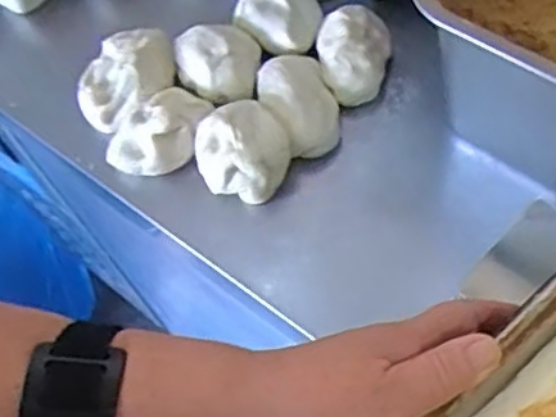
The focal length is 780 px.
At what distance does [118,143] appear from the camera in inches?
25.55

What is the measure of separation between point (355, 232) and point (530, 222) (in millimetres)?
147

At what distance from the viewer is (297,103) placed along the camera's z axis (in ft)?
2.045

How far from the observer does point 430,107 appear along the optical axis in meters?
0.658

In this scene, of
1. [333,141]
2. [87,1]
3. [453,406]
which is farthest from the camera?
[87,1]

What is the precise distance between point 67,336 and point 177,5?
1.812ft

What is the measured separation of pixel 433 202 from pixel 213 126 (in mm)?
186

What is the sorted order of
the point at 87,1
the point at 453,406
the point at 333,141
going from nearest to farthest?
1. the point at 453,406
2. the point at 333,141
3. the point at 87,1

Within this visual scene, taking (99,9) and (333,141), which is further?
(99,9)

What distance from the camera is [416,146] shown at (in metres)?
0.647

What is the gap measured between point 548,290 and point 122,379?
188 millimetres

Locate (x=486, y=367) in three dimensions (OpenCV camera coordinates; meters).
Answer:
(0.089, 0.068, 0.323)

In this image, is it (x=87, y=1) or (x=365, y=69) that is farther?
(x=87, y=1)

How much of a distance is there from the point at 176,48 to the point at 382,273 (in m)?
0.256

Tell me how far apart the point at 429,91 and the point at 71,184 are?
0.457m

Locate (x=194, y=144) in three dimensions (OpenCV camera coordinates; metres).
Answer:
(-0.064, -0.051, 0.637)

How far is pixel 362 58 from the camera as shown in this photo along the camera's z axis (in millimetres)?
651

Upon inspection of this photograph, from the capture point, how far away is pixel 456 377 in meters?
0.317

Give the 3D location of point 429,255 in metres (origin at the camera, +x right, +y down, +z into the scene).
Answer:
(0.127, 0.040, 0.637)

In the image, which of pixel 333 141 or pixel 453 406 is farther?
pixel 333 141

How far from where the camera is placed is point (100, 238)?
1050mm

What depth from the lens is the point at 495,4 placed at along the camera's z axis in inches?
23.89

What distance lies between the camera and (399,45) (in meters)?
0.721
